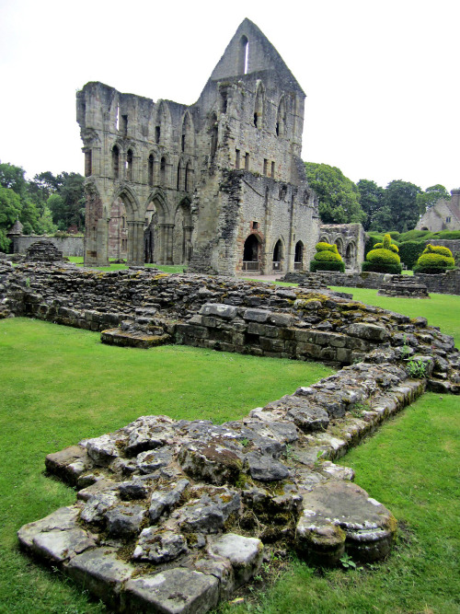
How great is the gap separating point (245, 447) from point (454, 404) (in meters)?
3.43

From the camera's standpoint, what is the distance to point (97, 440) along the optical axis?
3773mm

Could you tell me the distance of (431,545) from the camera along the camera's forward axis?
114 inches

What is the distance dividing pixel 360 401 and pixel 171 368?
125 inches

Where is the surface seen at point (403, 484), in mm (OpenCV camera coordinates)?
(1435, 1469, 3629)

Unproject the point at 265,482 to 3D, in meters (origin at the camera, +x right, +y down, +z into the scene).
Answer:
(0.26, 1.29, 3.22)

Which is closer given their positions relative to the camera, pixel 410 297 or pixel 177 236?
pixel 410 297

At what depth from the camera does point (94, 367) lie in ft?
23.0

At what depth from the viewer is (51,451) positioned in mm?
4078

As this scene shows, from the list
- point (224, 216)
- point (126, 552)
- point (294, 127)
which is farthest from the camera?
point (294, 127)

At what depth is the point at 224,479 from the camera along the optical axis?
124 inches

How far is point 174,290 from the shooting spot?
10.5 metres

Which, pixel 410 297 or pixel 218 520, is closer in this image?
pixel 218 520

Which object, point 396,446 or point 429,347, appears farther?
point 429,347

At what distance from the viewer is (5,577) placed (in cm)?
257

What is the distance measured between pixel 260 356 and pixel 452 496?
5.02 m

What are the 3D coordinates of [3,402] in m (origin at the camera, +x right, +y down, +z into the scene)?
(-2.71, 1.15, 5.25)

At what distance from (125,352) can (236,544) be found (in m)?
5.96

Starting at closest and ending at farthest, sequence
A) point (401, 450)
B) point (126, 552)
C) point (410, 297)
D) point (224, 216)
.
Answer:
1. point (126, 552)
2. point (401, 450)
3. point (410, 297)
4. point (224, 216)

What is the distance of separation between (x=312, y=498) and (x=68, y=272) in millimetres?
11399

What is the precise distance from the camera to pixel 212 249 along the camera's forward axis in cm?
2802

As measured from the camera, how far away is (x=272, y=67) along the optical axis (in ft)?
127

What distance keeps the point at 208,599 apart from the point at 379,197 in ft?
269
